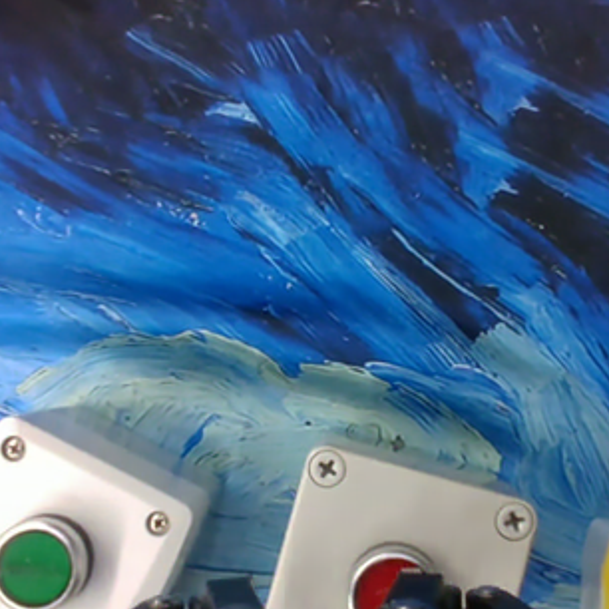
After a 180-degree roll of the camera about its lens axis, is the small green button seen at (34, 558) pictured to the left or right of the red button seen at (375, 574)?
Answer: right
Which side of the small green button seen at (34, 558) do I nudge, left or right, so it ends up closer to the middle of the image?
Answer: left
